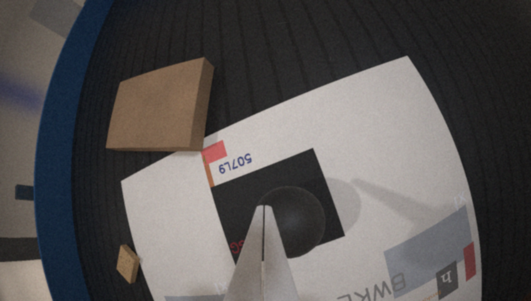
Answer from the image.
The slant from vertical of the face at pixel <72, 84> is 0 deg.
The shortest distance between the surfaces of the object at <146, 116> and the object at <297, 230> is 0.10 m.
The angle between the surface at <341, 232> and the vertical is 90 deg.
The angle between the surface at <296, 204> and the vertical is 52 deg.
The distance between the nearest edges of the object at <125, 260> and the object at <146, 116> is 0.16 m.
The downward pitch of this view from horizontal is 72 deg.
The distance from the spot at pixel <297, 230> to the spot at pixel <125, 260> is 0.30 m.
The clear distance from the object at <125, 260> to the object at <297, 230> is 0.22 m.
